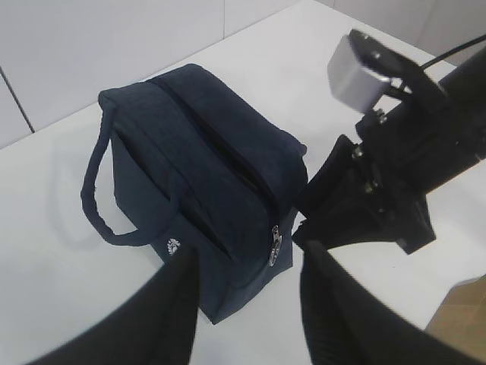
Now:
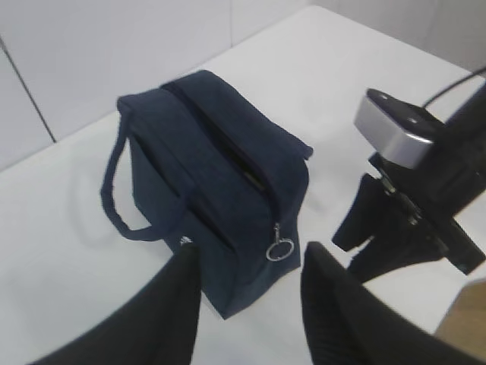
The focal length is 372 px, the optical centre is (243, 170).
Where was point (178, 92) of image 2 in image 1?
[165, 86]
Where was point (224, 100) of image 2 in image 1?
[215, 95]
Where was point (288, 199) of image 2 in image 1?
[285, 200]
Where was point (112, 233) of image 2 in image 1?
[94, 235]
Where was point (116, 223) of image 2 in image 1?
[99, 227]
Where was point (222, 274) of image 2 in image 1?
[214, 279]
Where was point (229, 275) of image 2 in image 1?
[222, 280]
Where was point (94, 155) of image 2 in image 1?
[74, 151]
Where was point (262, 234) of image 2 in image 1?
[257, 238]
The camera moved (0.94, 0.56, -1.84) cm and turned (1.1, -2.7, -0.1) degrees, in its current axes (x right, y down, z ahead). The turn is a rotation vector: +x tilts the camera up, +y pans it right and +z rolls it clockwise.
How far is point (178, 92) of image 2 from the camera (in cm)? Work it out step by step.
Same point in image 1: (165, 86)
Lens distortion: small
With the camera's turn undone = (165, 86) rotated by (-1.1, 2.7, 0.1) degrees = (184, 94)
Disparity in x = 184 - 178 = 6 px, too small to triangulate
Estimated depth ≈ 36.3 cm
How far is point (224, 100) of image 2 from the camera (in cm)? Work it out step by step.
Same point in image 1: (215, 95)
Lens distortion: small
With the camera's turn undone = (215, 95) rotated by (-1.1, 2.7, 0.1) degrees = (233, 103)
Disparity in x = 233 - 224 = 9 px, too small to triangulate
Estimated depth ≈ 36.4 cm
